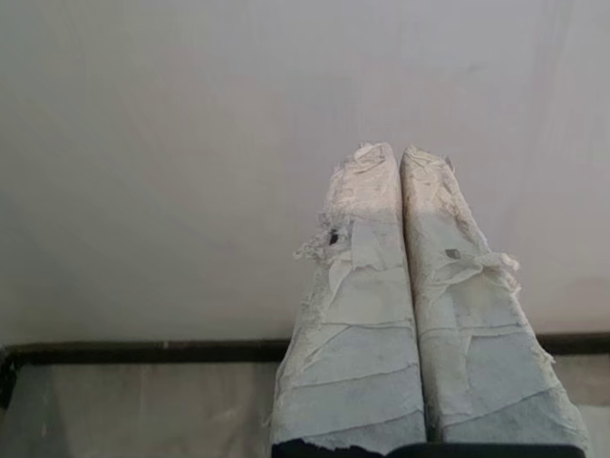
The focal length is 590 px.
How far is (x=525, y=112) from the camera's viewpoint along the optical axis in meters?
0.46

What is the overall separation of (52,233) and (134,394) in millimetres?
283

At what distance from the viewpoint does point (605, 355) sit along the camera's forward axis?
0.74 m

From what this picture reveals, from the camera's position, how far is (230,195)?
0.55 meters

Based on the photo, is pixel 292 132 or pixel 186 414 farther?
pixel 186 414

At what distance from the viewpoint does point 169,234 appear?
607 mm

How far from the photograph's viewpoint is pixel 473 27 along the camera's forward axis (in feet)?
1.30

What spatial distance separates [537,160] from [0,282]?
598mm

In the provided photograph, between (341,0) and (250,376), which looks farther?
(250,376)

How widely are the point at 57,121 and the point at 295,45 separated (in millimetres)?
213

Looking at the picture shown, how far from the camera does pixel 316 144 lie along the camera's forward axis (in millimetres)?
495

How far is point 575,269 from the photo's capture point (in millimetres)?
627

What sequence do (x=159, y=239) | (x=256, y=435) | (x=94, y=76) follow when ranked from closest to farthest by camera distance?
(x=94, y=76) → (x=159, y=239) → (x=256, y=435)

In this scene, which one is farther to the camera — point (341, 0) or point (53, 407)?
point (53, 407)

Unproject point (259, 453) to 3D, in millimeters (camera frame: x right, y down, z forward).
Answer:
(-55, 272, 733)

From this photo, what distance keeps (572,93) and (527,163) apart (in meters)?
0.08

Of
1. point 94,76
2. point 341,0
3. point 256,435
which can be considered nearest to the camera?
point 341,0

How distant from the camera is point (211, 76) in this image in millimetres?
445

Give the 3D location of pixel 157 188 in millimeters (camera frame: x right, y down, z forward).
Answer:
(-137, -38, 552)

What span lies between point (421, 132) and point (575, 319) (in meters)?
0.39

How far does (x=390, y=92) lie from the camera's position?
44.6 centimetres

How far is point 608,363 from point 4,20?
75.0 centimetres

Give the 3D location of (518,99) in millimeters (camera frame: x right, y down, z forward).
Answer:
(167, -102, 446)
